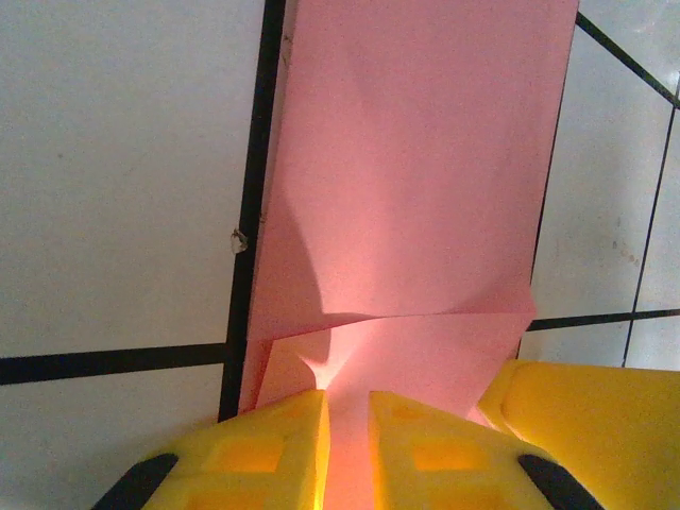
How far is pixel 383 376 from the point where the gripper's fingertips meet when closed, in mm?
14

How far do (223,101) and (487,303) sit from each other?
92 millimetres

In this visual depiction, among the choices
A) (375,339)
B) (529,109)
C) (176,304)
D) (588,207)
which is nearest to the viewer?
(176,304)

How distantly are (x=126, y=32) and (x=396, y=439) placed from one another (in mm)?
75

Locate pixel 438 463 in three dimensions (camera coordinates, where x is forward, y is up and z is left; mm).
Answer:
(72, -36, -17)

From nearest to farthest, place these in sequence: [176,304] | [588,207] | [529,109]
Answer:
[176,304] → [529,109] → [588,207]

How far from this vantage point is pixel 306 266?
0.279 feet

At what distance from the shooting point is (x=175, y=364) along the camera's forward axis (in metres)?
0.07

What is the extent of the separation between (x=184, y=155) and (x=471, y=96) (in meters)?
0.07

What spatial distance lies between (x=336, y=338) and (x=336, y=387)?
0.01 meters

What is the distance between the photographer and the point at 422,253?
10.5 cm

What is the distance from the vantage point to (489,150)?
4.53 inches

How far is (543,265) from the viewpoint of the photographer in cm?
14.2

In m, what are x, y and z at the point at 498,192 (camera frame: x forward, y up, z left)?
(0.120, 0.019, -0.046)

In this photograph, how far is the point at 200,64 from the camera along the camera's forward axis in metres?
0.07

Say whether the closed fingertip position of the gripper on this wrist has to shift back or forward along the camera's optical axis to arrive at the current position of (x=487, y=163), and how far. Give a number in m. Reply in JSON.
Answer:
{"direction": "forward", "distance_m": 0.022}

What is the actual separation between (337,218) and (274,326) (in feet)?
0.08

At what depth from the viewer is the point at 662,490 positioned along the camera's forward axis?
0.07 metres

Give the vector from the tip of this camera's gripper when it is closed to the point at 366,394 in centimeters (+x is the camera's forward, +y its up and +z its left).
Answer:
(0.6, 0.2, -0.5)

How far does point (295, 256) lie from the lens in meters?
0.08

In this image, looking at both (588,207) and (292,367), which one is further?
(588,207)

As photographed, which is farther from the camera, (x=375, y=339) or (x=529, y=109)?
(x=529, y=109)

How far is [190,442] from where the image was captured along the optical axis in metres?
0.07

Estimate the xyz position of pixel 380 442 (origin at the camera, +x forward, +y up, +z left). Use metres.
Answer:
(0.069, -0.030, -0.007)

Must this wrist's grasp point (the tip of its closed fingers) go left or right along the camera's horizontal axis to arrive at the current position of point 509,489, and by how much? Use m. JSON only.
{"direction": "right", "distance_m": 0.022}

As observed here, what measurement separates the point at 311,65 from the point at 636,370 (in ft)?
0.29

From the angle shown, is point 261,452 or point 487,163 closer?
point 261,452
